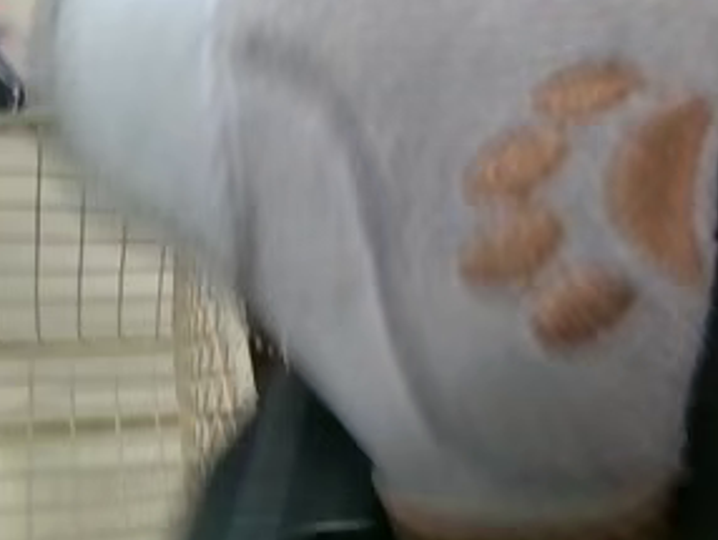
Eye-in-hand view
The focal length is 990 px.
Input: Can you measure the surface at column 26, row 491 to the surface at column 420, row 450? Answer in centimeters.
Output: 30.1 cm
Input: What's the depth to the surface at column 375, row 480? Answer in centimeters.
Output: 6.4 cm
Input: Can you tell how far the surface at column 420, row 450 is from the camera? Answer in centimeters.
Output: 6.1 cm
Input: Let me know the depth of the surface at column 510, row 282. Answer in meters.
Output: 0.056 m
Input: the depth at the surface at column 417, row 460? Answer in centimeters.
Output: 6.1 cm
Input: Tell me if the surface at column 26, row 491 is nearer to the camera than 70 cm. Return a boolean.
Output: true
